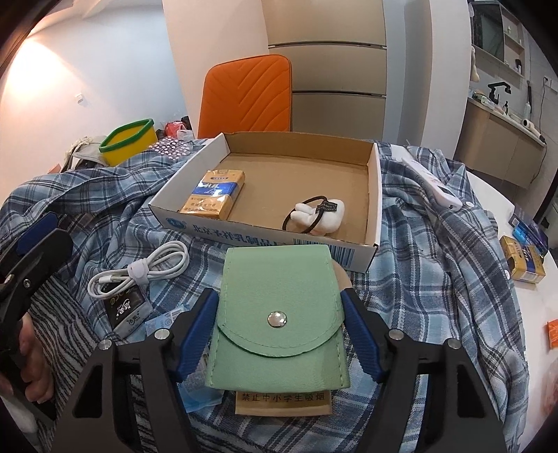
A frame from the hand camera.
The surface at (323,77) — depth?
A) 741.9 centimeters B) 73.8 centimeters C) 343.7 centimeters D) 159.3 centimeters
B
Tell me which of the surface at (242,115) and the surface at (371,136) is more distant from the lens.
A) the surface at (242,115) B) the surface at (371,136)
B
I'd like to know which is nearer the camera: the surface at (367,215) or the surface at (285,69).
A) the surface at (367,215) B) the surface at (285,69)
A
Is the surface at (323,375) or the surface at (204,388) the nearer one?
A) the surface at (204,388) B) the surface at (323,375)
B
